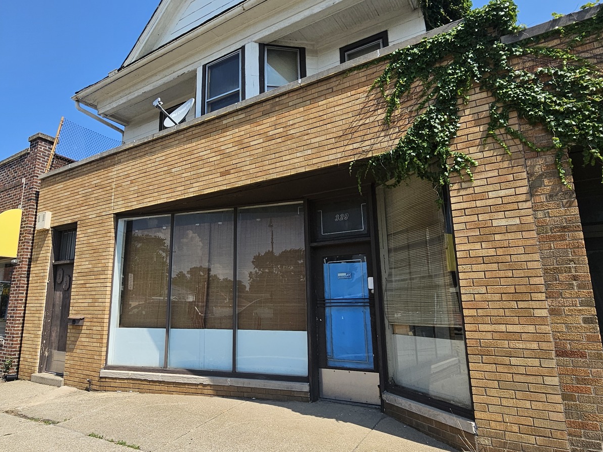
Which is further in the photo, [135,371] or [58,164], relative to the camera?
[58,164]

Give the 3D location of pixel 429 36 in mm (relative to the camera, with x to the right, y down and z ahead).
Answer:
(1433, -2178, 5110)

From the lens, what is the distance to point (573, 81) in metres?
4.47

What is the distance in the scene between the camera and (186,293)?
686 centimetres

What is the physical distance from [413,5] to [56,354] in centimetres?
925

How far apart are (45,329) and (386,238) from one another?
698 cm

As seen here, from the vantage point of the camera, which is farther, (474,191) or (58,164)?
(58,164)

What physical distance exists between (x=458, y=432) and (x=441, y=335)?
38.5 inches

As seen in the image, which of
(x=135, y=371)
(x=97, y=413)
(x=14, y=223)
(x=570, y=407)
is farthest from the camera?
(x=14, y=223)

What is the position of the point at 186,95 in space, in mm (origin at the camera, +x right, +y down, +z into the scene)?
(-2686, -3021, 9517)

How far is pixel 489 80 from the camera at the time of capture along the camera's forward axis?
4.75m

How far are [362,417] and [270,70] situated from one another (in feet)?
20.1

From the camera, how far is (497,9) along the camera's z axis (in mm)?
4780

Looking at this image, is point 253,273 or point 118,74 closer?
point 253,273

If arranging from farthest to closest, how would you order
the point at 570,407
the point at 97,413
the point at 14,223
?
the point at 14,223 > the point at 97,413 > the point at 570,407

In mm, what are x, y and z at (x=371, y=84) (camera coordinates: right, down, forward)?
(821, -1726, 5317)

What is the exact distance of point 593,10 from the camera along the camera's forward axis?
4.54 m

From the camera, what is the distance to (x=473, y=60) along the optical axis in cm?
484

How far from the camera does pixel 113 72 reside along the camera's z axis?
9.49 m

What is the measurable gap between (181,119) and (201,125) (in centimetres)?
202

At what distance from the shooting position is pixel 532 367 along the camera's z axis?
4140mm

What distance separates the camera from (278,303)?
6.28 metres

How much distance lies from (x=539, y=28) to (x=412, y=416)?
4.29 meters
